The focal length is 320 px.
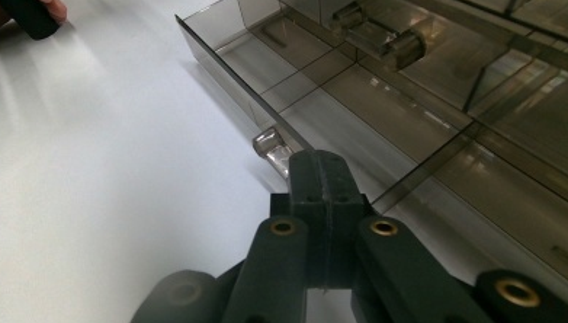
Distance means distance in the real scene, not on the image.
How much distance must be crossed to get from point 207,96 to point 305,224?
13.3cm

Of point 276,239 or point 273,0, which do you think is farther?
point 273,0

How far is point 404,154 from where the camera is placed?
13.8cm

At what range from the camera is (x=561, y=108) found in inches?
2.97

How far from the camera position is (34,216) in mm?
158

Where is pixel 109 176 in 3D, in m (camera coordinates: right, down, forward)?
(-0.090, 0.008, 0.163)

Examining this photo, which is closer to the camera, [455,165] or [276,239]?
[276,239]

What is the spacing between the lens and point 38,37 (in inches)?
10.18

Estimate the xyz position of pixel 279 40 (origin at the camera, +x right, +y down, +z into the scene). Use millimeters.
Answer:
(-3, -76, 197)

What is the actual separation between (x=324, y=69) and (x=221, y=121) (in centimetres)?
6.4

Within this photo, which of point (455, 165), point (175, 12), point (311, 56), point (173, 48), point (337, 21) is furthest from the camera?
point (175, 12)

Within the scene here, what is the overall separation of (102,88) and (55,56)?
7.3 centimetres

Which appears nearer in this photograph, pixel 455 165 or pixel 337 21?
pixel 337 21

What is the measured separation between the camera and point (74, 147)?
0.592 ft

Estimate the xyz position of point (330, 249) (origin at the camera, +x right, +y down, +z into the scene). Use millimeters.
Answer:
(11, 21, 76)

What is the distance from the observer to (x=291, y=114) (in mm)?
163

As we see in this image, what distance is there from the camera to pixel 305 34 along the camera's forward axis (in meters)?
0.20

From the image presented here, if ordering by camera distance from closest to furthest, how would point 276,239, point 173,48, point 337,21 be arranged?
point 276,239
point 337,21
point 173,48

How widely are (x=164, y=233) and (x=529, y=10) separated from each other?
0.14 meters

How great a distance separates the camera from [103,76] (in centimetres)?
21.5

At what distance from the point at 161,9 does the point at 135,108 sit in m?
0.11

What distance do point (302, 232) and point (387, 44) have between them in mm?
67

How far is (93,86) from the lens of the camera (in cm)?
21.0
